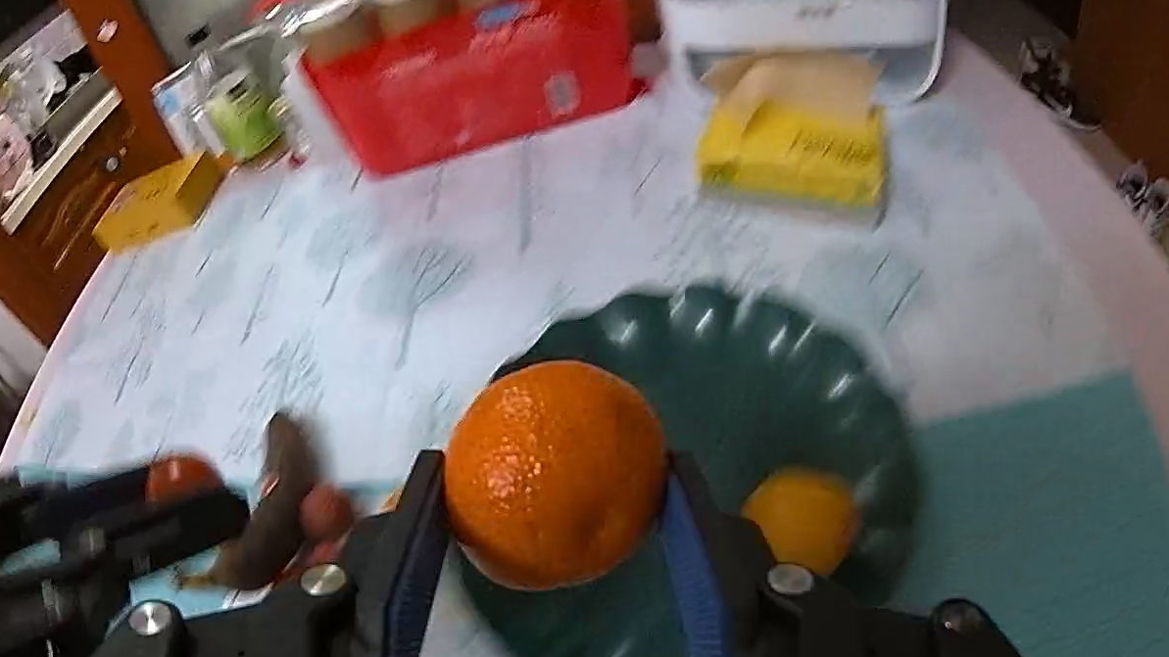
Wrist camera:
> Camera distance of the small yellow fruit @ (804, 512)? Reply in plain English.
The camera is 22.4 cm from the small yellow fruit @ (804, 512).
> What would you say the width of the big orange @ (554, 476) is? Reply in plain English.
Around 4.0 cm, I'd say.
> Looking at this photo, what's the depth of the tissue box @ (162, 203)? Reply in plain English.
That's 60.8 cm.
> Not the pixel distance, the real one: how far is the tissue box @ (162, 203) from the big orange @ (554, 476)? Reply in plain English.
Approximately 71.6 cm.
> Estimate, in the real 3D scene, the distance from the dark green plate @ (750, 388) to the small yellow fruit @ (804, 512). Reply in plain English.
Estimated: 10.2 cm.
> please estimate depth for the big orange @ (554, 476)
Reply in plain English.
9.7 cm, roughly.
